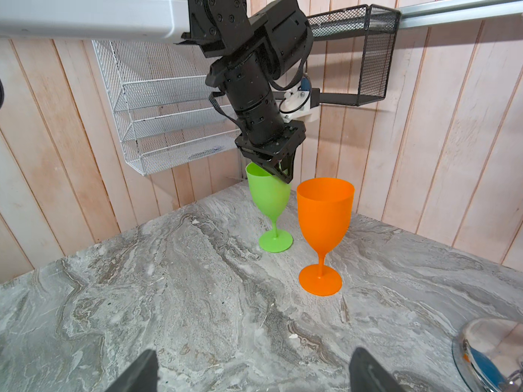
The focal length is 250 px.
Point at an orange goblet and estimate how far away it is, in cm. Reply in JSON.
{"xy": [318, 229], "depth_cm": 36.2}
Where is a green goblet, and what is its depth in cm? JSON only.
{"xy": [268, 188], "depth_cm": 44.5}
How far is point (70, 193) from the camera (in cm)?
59.8
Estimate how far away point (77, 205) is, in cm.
61.6
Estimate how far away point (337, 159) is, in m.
0.66
